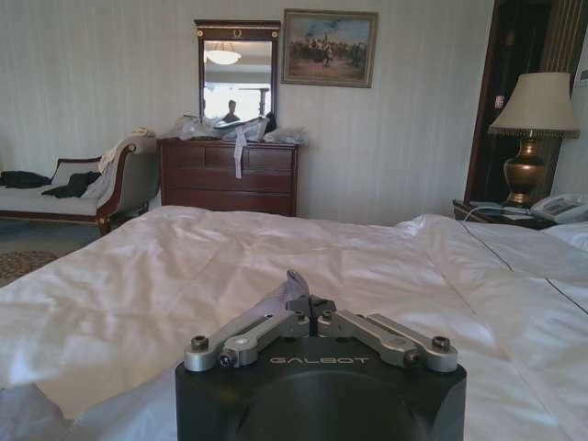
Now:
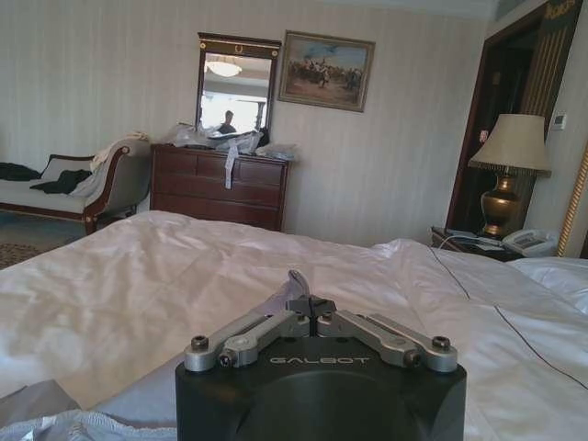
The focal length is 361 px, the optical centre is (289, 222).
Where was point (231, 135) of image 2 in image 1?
[238, 123]
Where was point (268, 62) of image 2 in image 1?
[269, 44]
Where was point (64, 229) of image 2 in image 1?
[79, 232]
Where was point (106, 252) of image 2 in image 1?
[123, 252]
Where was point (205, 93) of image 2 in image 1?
[206, 84]
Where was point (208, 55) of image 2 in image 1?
[206, 43]
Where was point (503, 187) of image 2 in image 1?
[528, 153]
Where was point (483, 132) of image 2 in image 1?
[499, 98]
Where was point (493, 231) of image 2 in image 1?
[520, 199]
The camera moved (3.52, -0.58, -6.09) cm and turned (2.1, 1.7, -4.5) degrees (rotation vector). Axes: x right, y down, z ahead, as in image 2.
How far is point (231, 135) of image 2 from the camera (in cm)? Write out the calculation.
In image 1: (238, 123)
Lens distortion: small
With the camera's turn undone = (238, 123) rotated by (-2.1, -1.7, 4.5) degrees = (235, 133)
Shift in x = 235 − 231 = 4 px, too small to triangulate
Estimated depth ≈ 309.1 cm
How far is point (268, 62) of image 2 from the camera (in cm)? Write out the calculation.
In image 1: (269, 44)
Lens distortion: small
With the camera's turn undone = (269, 44) rotated by (-2.1, -1.7, 4.5) degrees = (272, 58)
Shift in x = 272 − 268 = 4 px, too small to triangulate
Estimated depth ≈ 328.4 cm
